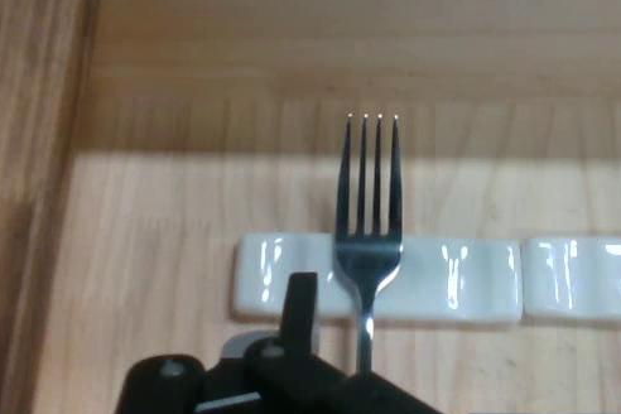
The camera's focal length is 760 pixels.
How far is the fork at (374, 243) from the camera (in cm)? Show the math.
Physical span ≈ 2.6 cm
Endpoints: (335, 243), (400, 243)
Span in pixels = 400 - 335 = 65 px
Distance from the camera = focal length × physical span / span in pixels = 760 × 2.6 / 65 = 30.4 cm
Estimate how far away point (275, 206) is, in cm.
32.7
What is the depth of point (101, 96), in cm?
34.7
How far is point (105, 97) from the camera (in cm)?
34.7
